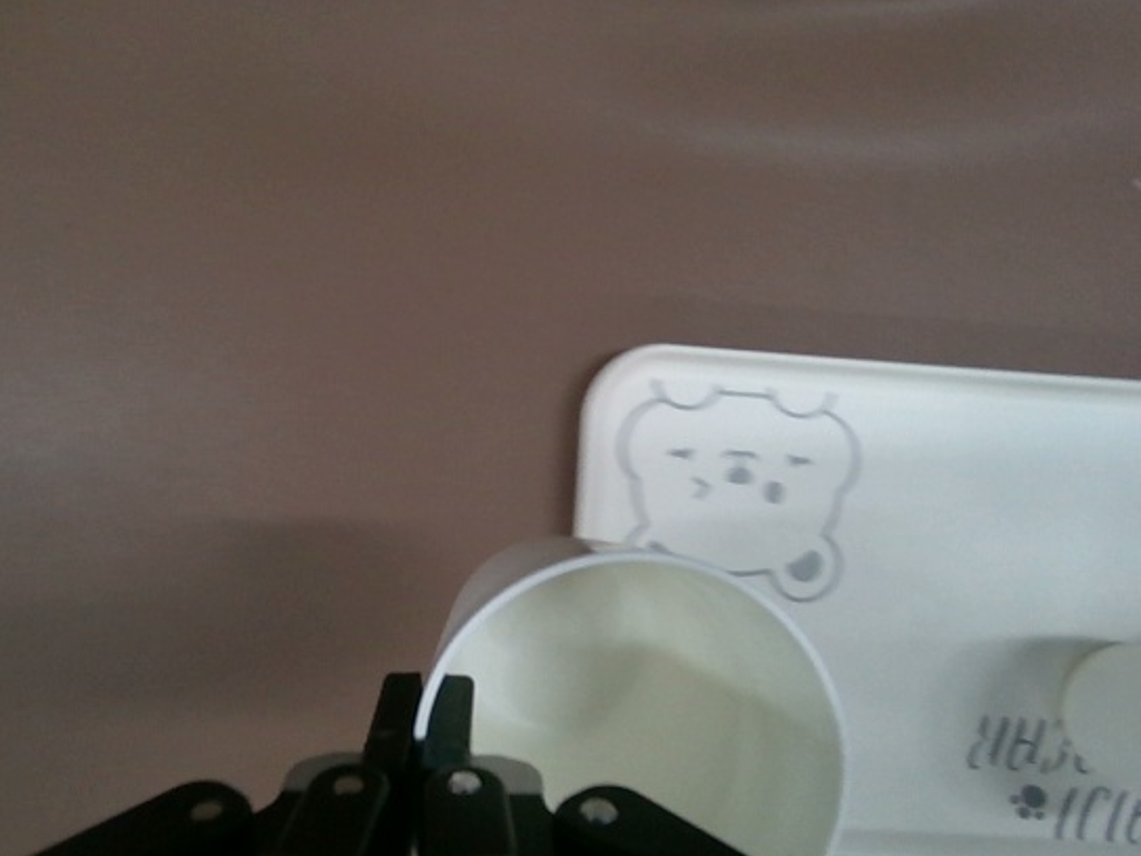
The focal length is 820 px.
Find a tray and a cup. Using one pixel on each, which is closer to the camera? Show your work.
Tray: pixel (938, 519), depth ≈ 34.6 cm
Cup: pixel (626, 666), depth ≈ 21.2 cm
Depths: 21.2 < 34.6
Answer: cup
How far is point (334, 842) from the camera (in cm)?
10.2
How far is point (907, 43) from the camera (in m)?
0.35
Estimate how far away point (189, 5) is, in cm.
33.5
